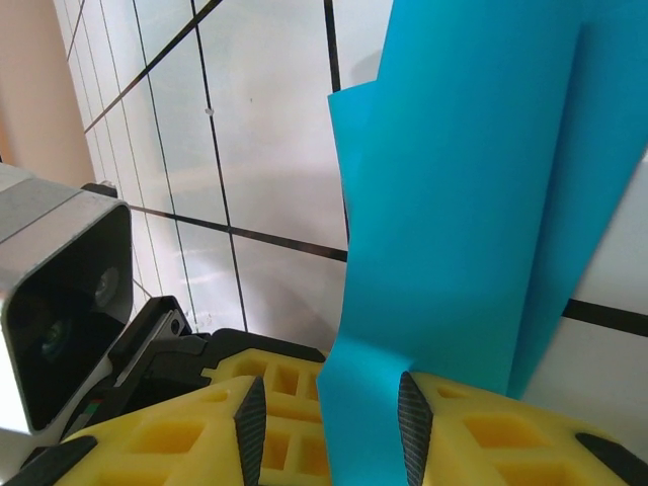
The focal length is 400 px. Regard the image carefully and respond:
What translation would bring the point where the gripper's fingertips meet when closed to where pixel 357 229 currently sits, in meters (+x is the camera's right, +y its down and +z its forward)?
(0.006, -0.039, 0.004)

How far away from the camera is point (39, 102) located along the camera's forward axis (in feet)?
1.909

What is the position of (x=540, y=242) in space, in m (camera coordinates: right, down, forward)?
(0.043, -0.001, 0.078)

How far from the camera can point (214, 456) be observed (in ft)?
0.195

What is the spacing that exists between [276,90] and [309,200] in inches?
1.63

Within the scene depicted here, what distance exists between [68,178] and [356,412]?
66.5 cm

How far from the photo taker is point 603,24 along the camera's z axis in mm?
63

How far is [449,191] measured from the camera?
0.269 ft

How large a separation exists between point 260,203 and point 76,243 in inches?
3.60

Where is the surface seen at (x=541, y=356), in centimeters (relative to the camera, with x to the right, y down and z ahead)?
(4.6, 2.3, 8.3)

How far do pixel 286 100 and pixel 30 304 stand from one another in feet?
0.322

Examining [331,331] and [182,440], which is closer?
[182,440]

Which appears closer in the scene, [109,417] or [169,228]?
[109,417]

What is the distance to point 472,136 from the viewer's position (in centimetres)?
7.7

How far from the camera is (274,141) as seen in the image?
152 mm

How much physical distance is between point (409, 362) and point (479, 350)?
0.016 m

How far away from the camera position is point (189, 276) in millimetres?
292

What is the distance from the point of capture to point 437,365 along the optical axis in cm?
9.2

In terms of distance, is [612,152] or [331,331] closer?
[612,152]

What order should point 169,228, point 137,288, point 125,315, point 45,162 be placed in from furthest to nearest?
1. point 45,162
2. point 137,288
3. point 169,228
4. point 125,315

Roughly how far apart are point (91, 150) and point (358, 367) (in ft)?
2.012

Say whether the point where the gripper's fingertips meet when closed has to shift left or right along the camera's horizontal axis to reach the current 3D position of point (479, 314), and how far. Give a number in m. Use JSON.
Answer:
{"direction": "right", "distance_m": 0.031}

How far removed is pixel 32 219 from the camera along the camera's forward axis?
0.084 metres

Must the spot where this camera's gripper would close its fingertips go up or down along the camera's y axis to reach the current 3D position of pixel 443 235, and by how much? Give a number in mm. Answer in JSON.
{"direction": "up", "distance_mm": 37}

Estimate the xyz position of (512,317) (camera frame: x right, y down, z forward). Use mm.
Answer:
(39, 14, 82)

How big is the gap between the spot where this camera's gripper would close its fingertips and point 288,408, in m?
0.030

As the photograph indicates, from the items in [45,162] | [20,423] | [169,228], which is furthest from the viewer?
[45,162]
